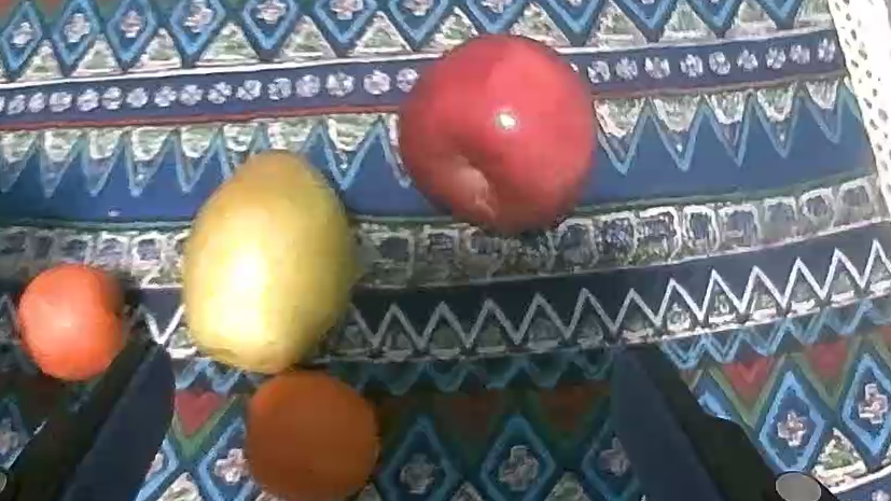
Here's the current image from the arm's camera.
Is the yellow pear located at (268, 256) more or less of a hazard to an arm working on the left side of the view than to one on the right?
Options: more | less
-> more
Suppose two copies of the yellow pear slid sideways at the same speed in opposite directions. Which way, right or left, is the one that exits the photo first going?
Options: left | right
-> left
